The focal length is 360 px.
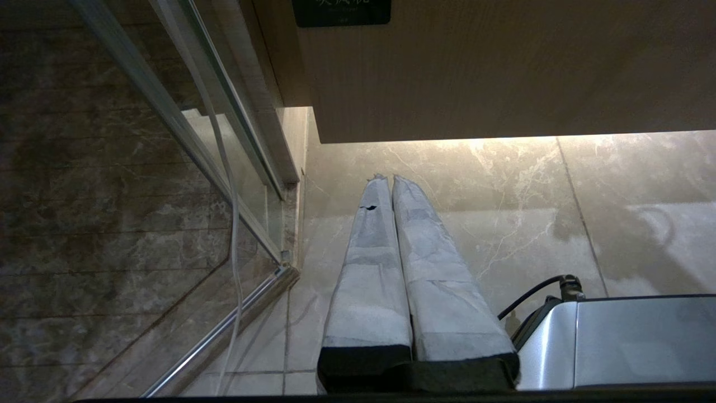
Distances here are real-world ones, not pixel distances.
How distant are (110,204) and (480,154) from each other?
2.312 ft

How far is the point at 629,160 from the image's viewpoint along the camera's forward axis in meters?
0.701

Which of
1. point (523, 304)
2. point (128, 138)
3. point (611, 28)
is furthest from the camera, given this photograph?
point (128, 138)

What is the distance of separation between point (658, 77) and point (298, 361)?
64.3cm

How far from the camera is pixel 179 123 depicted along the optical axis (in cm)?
28.3

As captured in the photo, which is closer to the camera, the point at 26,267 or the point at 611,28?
the point at 611,28

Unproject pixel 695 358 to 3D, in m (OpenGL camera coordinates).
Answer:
(0.373, -0.164, -0.397)

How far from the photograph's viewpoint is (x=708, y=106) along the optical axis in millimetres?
518

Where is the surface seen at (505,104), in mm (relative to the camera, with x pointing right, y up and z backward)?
(213, 151, -517)

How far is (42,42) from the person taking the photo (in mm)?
831

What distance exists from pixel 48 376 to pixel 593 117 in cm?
88.9

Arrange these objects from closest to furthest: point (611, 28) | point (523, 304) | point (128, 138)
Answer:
point (611, 28)
point (523, 304)
point (128, 138)

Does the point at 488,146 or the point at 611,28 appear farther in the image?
the point at 488,146

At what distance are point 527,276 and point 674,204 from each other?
1.076 ft

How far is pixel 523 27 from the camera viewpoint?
1.367 feet

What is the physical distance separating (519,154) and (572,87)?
240 mm

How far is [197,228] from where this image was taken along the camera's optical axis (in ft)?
2.083

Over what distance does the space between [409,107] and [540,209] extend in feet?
1.085

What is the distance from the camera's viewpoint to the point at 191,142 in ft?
0.983

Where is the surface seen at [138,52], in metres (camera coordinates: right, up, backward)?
(-0.145, 0.104, -0.236)

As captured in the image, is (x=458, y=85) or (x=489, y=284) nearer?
(x=458, y=85)

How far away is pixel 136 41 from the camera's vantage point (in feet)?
0.775

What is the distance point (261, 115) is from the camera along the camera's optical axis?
1.631 ft
